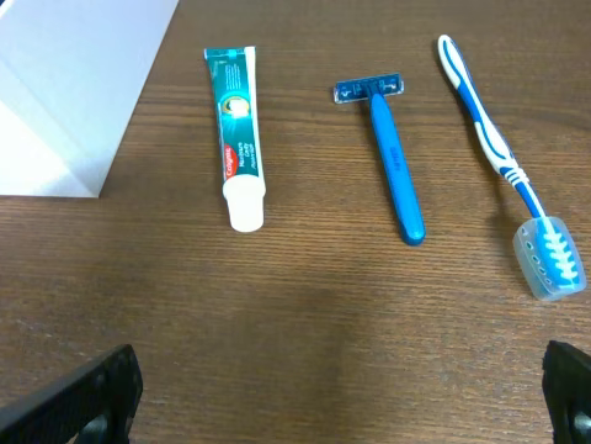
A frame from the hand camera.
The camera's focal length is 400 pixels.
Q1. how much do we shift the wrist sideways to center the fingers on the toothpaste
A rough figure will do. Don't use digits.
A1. two inches left

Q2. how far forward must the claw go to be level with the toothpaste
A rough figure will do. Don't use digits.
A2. six inches

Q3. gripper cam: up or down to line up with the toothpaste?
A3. up

